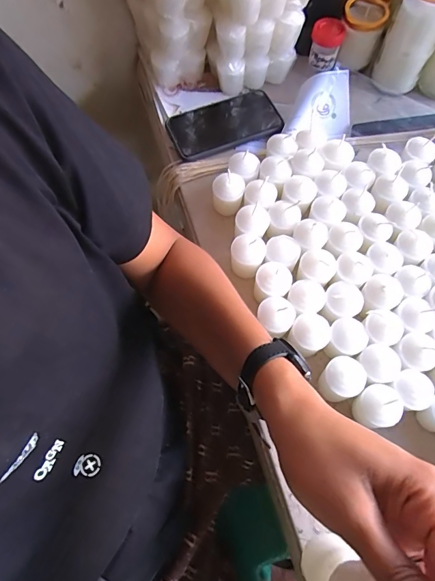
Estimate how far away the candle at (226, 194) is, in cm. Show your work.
Edges: (227, 171), (227, 216)
True size ≈ 5.5 cm
Size in pixels = 216 - 171 = 45 px
Focal length ≈ 390 px
Distance = focal length × true size / size in pixels = 390 × 5.5 / 45 = 47.7 cm
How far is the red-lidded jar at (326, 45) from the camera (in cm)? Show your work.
Edges: (330, 17), (322, 71)
True size ≈ 7.9 cm
Size in pixels = √((330 - 322)² + (71 - 17)²) = 55 px
Distance = focal length × true size / size in pixels = 390 × 7.9 / 55 = 56.0 cm
